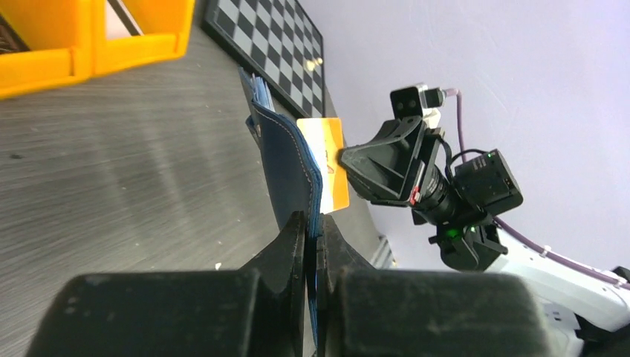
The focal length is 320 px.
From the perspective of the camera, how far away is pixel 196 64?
419mm

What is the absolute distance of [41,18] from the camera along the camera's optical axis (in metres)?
0.236

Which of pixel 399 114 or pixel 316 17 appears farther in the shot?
pixel 316 17

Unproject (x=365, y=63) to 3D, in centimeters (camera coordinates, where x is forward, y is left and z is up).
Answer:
(77.1, -12.1, 27.8)

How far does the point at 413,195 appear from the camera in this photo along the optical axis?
0.325 metres

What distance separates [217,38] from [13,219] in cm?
33.5

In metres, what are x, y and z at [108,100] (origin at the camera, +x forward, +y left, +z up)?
(0.302, 0.196, 0.074)

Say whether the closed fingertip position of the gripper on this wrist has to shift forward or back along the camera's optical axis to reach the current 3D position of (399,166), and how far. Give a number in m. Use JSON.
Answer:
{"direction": "forward", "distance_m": 0.191}

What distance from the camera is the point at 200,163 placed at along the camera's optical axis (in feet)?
1.245

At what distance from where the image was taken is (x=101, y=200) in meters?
0.274

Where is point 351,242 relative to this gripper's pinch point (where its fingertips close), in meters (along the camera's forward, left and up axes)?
(0.530, -0.081, -0.116)

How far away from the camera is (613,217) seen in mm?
650

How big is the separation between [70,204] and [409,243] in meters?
0.753

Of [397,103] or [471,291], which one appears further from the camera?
[397,103]

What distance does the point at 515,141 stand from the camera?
2.255 ft

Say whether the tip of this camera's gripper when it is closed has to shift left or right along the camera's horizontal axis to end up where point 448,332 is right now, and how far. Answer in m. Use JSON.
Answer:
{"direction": "right", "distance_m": 0.016}

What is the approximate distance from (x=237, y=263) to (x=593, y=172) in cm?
71.9

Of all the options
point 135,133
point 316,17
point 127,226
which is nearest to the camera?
point 127,226

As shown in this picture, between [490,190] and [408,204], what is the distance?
10.6 centimetres

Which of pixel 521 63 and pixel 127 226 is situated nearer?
pixel 127 226

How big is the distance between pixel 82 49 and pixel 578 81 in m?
0.798

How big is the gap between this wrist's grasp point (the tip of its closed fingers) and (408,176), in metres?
0.212

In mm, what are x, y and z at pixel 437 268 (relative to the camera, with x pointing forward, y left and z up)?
(826, -318, -229)

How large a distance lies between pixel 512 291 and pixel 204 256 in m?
0.354

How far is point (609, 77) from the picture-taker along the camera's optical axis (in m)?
0.604

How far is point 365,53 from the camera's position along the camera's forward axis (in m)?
0.766

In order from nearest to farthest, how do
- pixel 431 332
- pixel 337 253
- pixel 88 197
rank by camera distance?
pixel 431 332
pixel 337 253
pixel 88 197
